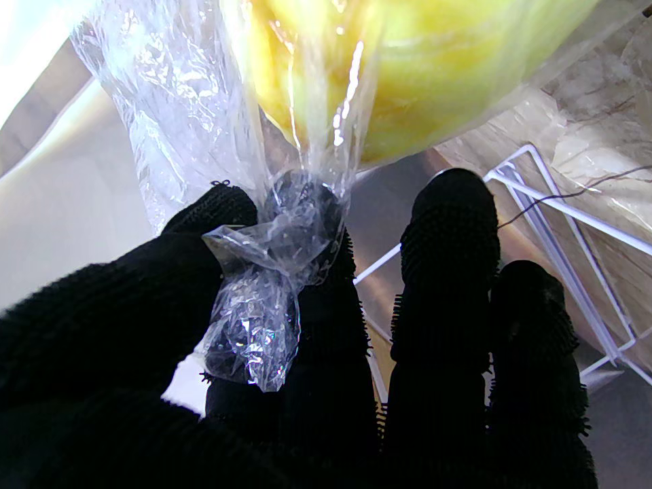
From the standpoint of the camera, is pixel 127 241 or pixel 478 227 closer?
pixel 478 227

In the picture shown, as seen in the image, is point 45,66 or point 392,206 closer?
point 392,206

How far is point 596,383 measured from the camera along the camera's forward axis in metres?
0.384

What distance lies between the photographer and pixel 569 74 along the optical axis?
0.158 meters

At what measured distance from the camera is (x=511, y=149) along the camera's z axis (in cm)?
28.1

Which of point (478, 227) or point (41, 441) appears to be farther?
point (478, 227)

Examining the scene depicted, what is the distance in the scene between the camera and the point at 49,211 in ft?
2.664

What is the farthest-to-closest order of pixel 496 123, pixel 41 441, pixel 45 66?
pixel 45 66
pixel 496 123
pixel 41 441

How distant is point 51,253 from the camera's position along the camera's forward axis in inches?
30.52

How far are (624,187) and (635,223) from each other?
0.091ft

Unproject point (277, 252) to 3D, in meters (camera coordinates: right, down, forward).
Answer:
(-0.012, 0.002, 0.095)

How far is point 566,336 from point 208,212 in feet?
0.326

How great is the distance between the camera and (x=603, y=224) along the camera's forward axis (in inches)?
7.23

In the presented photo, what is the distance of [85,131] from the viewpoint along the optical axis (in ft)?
2.724

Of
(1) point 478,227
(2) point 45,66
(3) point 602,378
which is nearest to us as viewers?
(1) point 478,227

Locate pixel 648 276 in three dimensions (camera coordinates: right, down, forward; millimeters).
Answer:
(214, 21, 231)

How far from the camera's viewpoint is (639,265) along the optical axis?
232mm

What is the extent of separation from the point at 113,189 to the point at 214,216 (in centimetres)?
75.6

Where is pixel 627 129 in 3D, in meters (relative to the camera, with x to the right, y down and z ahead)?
(0.126, -0.048, 0.148)

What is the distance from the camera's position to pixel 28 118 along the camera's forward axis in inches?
36.72

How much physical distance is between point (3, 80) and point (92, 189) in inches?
20.19

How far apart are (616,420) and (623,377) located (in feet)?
0.152

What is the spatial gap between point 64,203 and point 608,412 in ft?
3.215
